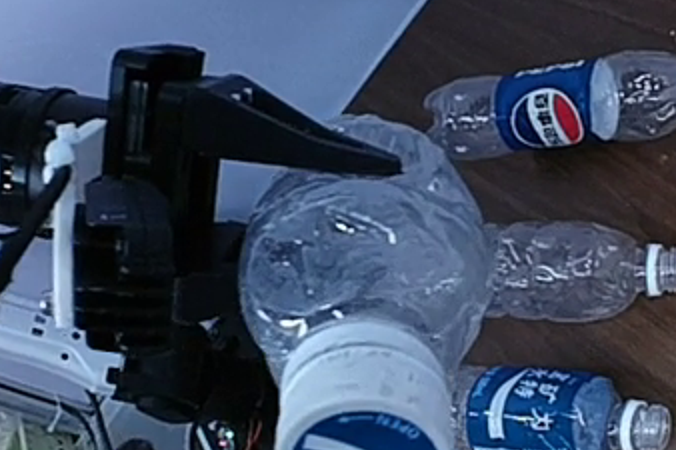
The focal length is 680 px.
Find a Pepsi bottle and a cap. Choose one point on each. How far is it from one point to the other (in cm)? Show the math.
Pepsi bottle: at (631, 97), depth ≈ 43.7 cm
Cap: at (363, 427), depth ≈ 9.9 cm
Gap in the image plane ≈ 16.5 cm
Depth gap = 43.7 − 9.9 = 33.8 cm
Straight-line distance = √(gap in the image plane² + depth gap²) = √(16.5² + 33.8²) = 37.6 cm
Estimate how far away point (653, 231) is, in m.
0.423
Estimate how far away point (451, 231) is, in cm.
15.5
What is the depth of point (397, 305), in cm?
13.8
